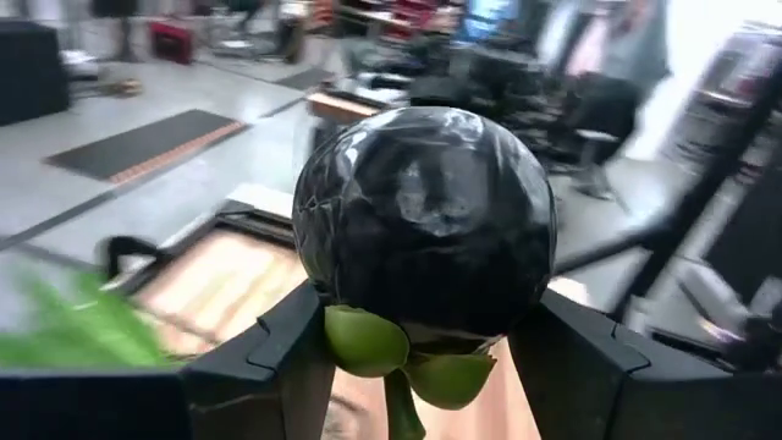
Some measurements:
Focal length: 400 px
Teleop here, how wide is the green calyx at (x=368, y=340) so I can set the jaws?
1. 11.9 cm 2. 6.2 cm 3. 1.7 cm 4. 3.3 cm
3. 1.7 cm
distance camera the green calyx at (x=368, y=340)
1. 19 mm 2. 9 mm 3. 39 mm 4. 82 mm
4. 82 mm
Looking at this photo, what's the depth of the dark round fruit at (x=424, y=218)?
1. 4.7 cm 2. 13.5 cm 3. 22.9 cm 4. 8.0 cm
4. 8.0 cm
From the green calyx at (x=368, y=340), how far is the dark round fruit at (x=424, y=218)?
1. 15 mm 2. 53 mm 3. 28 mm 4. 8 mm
3. 28 mm
